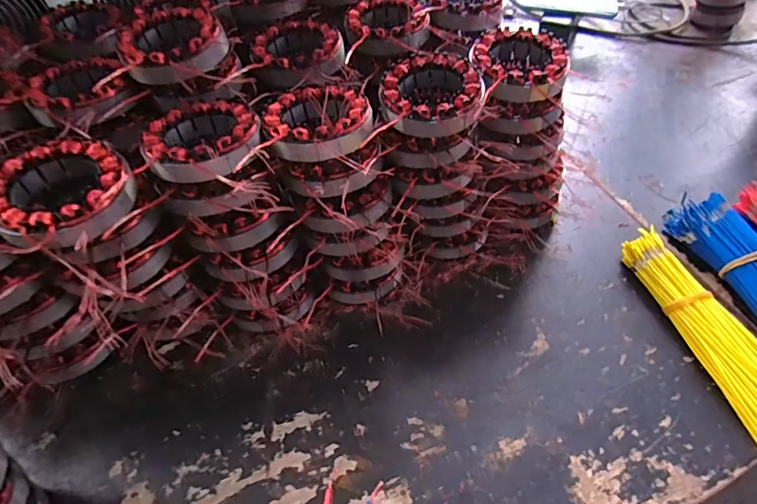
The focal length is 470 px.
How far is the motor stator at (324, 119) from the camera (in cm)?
39.1
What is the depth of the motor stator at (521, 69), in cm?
42.9
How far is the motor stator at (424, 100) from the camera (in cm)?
40.8
